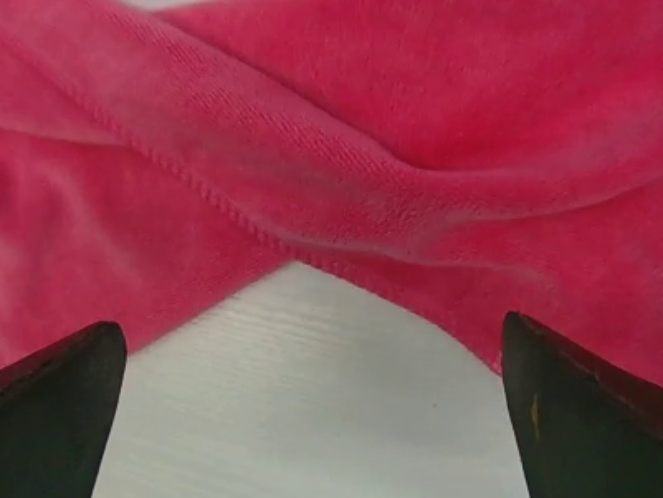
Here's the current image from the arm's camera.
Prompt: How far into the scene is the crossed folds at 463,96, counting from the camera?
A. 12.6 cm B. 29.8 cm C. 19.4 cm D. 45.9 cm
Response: C

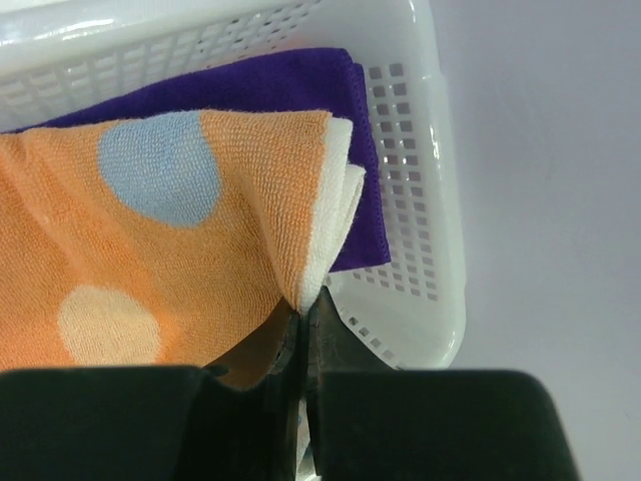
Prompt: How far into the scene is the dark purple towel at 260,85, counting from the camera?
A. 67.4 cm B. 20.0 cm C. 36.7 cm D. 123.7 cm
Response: B

